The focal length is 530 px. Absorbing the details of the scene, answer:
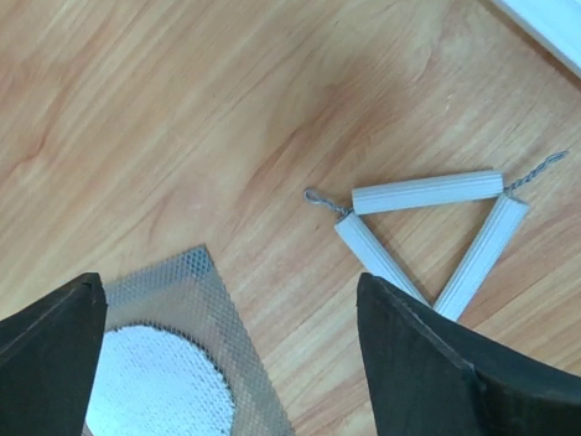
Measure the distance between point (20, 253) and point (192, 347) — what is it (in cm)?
9.9

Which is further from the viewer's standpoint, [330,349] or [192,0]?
[330,349]

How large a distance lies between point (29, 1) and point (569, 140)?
228 millimetres

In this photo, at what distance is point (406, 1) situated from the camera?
20.3 cm

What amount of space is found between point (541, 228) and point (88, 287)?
170mm

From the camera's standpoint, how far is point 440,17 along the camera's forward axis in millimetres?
203

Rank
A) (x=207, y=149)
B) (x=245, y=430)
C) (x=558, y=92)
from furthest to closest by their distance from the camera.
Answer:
(x=245, y=430), (x=207, y=149), (x=558, y=92)

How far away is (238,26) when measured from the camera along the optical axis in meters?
0.214

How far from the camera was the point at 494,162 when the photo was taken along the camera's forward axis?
0.694ft

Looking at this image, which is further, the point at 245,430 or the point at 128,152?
the point at 245,430

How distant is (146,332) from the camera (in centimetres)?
25.0

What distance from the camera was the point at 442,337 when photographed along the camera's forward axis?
3.98 inches

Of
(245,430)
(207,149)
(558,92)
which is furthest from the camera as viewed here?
(245,430)

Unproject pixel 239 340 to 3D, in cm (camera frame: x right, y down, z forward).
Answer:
(-2.4, 5.7, 24.4)

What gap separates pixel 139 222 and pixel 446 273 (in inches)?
5.31

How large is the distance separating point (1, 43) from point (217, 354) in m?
0.175

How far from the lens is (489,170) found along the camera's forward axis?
20.9 centimetres

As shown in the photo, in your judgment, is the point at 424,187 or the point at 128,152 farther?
the point at 128,152

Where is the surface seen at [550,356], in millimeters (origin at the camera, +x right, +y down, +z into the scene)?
(104, 56, 224)

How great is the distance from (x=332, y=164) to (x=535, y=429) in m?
0.163

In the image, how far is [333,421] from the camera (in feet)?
0.807

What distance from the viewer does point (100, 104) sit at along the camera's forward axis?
0.230 m

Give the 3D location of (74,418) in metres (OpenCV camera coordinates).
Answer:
(-0.049, 0.046, 0.116)
